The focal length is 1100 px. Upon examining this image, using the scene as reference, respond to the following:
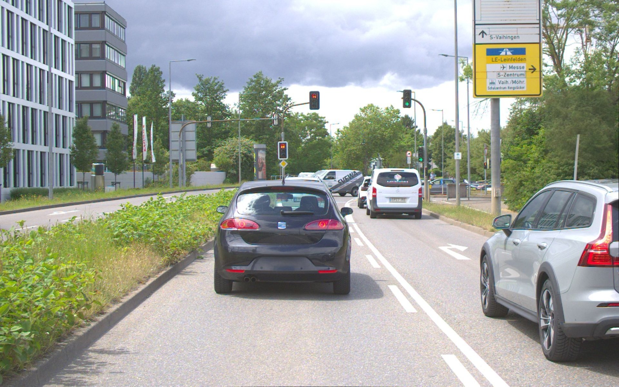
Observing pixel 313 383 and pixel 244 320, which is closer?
pixel 313 383

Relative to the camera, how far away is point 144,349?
31.5 feet

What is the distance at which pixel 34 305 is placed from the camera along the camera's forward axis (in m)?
7.98

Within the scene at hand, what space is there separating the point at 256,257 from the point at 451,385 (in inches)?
213

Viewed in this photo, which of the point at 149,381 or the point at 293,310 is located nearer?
the point at 149,381

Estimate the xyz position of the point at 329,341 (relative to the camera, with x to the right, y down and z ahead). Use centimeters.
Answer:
(20, 140, 1027)

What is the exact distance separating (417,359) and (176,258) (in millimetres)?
7577

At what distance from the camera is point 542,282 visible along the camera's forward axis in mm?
9710

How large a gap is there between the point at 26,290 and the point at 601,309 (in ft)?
13.8

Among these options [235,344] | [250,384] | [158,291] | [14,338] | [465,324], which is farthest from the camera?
[158,291]

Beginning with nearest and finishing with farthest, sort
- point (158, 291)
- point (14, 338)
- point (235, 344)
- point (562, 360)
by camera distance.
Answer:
1. point (14, 338)
2. point (562, 360)
3. point (235, 344)
4. point (158, 291)

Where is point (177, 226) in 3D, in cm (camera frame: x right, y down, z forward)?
(-221, 62, 1876)

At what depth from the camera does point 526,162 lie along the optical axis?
5604 cm

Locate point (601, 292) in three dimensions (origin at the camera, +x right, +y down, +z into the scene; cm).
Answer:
(215, 75, 808)

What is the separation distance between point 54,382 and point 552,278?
421 cm

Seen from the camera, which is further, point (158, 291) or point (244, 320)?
point (158, 291)

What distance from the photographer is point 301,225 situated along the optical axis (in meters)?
13.1

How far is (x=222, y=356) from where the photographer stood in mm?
9241

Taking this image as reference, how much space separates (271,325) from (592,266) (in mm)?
3876

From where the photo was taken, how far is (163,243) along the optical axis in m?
16.7

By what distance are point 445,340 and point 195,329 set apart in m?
2.49

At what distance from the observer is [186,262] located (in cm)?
1703

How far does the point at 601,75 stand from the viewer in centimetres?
4846
